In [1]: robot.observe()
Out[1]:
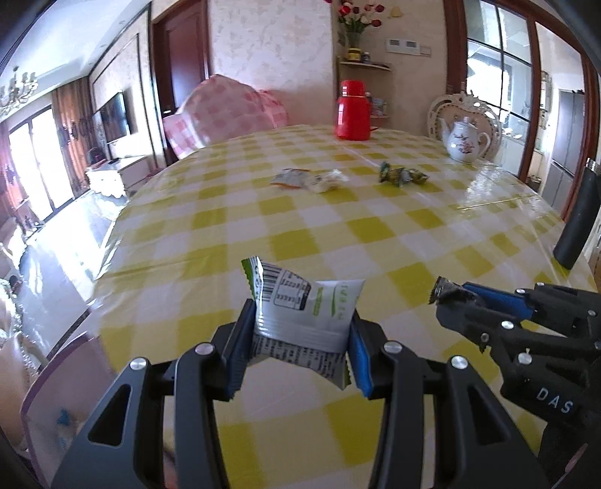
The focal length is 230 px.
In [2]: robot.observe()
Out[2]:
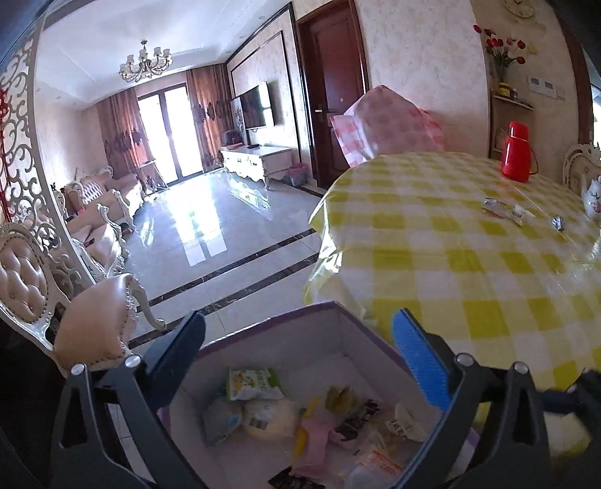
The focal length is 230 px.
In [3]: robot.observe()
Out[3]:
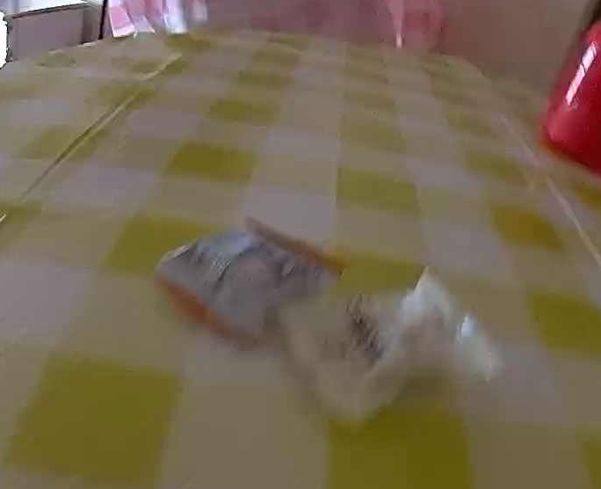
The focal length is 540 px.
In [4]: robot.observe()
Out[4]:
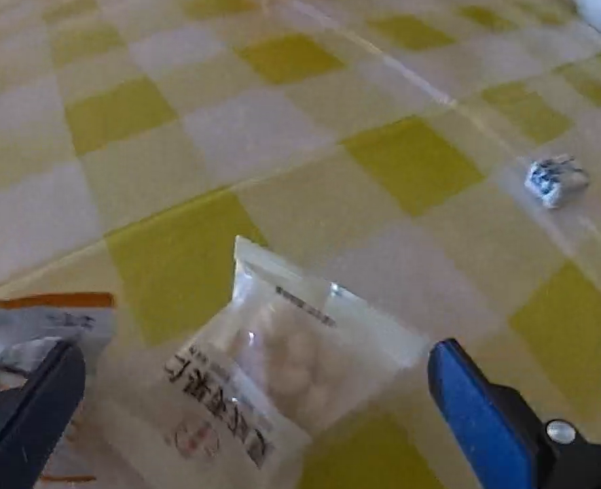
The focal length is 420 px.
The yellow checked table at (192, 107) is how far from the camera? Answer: 206 millimetres.
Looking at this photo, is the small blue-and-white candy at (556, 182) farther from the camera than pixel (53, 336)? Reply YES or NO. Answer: YES.
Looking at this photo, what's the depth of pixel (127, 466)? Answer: 102 millimetres.
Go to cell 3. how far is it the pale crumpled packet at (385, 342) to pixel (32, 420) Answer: 140 millimetres.
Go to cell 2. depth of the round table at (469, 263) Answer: 276 millimetres.
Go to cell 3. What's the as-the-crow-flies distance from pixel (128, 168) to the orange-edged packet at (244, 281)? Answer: 165 millimetres.
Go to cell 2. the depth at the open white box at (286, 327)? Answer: 291 millimetres.
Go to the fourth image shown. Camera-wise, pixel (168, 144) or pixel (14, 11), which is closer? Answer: Pixel (168, 144).
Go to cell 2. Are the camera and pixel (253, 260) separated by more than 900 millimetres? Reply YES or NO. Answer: YES.
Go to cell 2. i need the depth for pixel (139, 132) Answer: 3503 millimetres.
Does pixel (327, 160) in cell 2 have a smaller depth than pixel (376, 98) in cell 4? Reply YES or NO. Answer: NO.
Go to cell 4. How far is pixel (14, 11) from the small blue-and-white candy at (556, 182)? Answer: 508 millimetres.
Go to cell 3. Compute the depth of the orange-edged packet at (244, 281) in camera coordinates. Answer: 222 millimetres.
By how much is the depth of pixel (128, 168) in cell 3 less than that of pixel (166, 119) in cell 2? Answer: 3364 millimetres.
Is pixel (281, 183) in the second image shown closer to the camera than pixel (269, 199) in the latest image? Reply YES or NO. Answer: NO.
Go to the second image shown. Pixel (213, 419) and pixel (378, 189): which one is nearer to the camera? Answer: Pixel (213, 419).
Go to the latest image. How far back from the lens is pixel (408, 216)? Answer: 168 millimetres.
